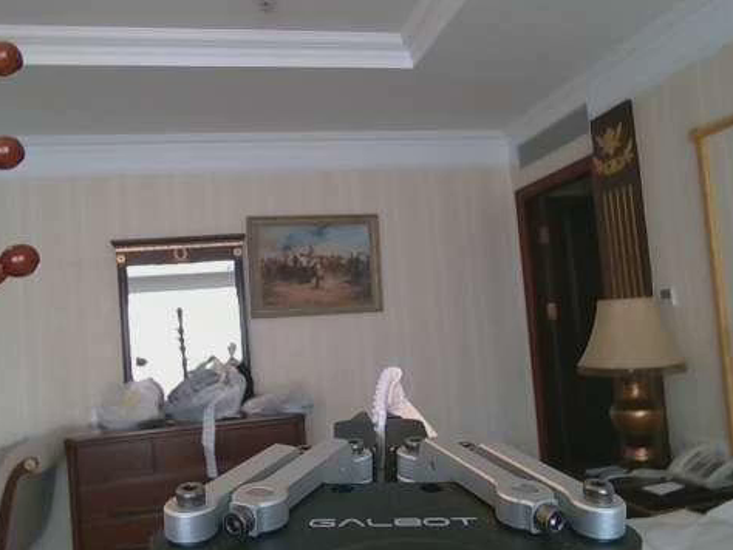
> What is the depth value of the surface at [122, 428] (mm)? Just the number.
2991
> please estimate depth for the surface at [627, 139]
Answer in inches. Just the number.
118.0
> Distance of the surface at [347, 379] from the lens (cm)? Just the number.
371.3
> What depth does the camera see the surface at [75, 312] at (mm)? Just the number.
3357
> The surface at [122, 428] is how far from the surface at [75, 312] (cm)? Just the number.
79.0
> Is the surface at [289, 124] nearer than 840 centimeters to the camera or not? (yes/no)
Yes
